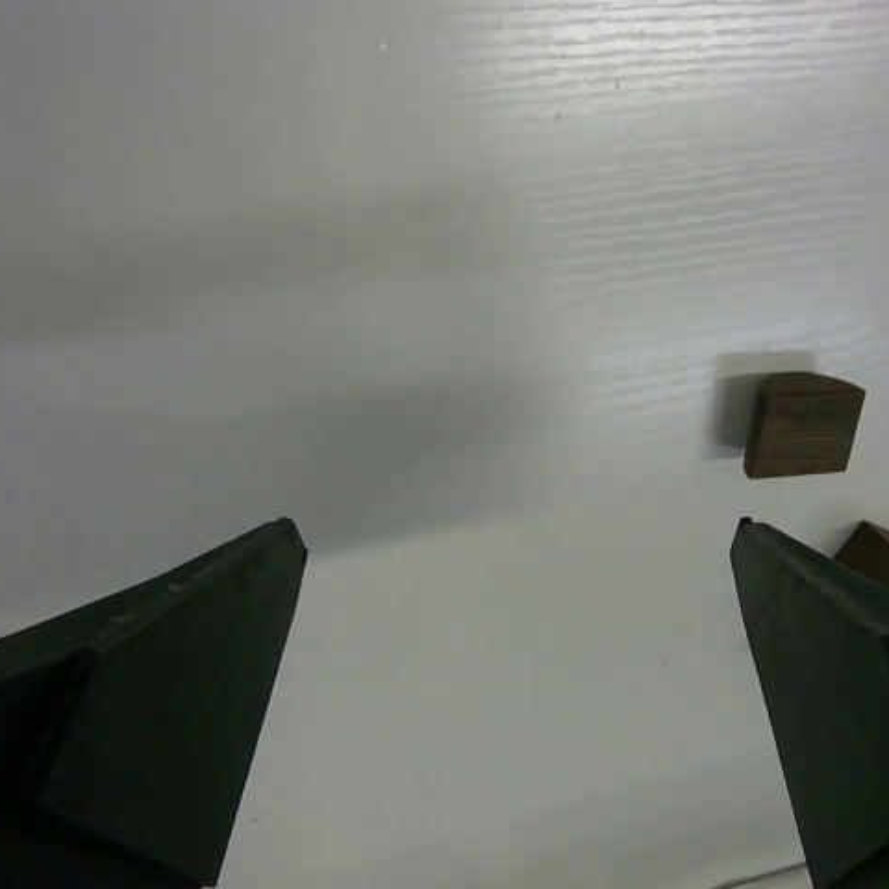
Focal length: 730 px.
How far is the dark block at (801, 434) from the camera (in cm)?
22.9
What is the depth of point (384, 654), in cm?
25.4
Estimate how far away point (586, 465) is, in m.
0.235
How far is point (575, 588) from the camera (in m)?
0.258
